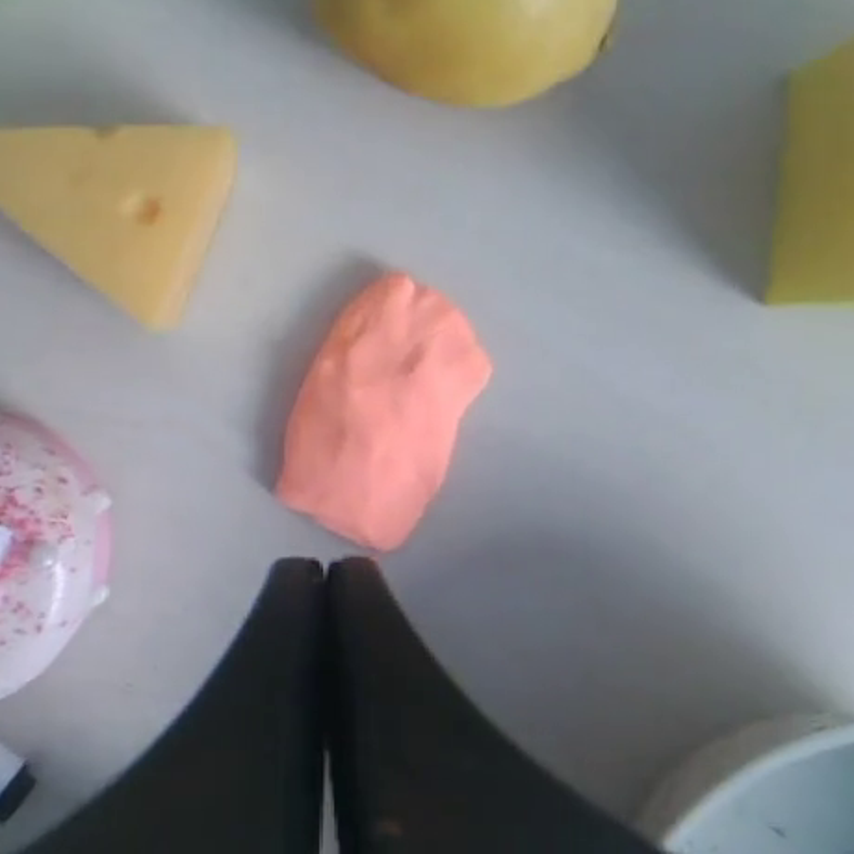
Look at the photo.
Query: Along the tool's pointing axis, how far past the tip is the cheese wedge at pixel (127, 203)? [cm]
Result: 12.5
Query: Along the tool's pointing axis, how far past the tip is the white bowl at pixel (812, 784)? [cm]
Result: 8.3
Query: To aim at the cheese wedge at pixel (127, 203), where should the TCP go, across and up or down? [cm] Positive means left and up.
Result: 4.7, 3.4
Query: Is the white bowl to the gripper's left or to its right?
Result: right
